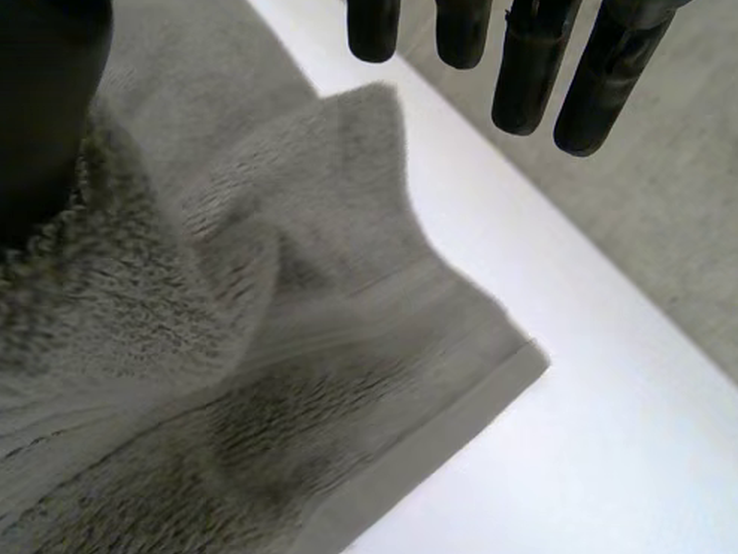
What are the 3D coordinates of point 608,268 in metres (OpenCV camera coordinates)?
(0.249, -0.009, 0.623)

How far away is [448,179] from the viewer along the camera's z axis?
54.5 cm

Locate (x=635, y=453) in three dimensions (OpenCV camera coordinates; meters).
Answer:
(0.181, 0.120, 0.405)

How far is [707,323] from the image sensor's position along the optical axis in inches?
24.00

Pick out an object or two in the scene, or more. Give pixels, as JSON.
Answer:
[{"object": "towel", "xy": [172, 433]}]

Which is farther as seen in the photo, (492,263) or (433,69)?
(433,69)

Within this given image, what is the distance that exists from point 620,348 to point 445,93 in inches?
13.43

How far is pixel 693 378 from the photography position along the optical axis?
0.555 m

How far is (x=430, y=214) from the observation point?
19.13 inches

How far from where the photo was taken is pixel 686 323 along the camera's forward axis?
0.618 metres

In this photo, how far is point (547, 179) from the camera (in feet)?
2.123

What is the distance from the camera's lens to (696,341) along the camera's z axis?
0.617 meters

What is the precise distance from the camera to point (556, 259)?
1.838ft

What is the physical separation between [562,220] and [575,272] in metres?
0.091

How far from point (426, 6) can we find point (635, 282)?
14.86 inches

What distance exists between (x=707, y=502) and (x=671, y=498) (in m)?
0.043
